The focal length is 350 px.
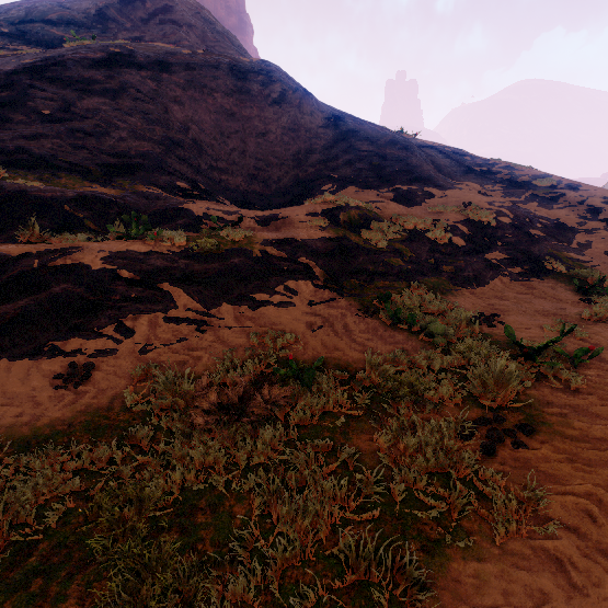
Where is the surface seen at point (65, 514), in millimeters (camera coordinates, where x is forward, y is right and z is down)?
(2670, -1798, 1586)

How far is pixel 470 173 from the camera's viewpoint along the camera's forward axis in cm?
1755

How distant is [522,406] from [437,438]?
4.37ft

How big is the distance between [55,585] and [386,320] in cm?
549

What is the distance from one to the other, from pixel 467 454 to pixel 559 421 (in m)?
1.37

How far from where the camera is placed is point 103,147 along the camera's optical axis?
36.2ft

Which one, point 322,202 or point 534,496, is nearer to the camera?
point 534,496

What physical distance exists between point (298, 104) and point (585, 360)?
17099mm

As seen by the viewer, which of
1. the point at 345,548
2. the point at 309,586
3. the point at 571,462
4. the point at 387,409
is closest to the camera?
the point at 309,586

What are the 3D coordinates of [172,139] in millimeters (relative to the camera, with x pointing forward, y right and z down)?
(12777, -4711, -5901)

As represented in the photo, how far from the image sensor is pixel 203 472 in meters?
2.93

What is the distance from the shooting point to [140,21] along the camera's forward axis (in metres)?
25.7

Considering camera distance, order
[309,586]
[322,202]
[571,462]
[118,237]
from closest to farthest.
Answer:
[309,586] < [571,462] < [118,237] < [322,202]

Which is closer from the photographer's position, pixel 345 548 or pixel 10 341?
pixel 345 548

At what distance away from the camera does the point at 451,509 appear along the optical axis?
8.28 feet

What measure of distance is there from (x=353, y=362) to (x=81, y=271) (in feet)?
15.1

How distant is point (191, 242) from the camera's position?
715 centimetres

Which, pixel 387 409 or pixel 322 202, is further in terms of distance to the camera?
pixel 322 202

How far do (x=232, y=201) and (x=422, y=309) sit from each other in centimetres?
845

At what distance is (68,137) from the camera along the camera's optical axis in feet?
35.3

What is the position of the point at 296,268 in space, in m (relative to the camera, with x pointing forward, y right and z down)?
(7.58, -0.16, -0.76)

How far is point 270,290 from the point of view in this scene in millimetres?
6810

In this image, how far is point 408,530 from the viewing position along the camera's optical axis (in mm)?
2378
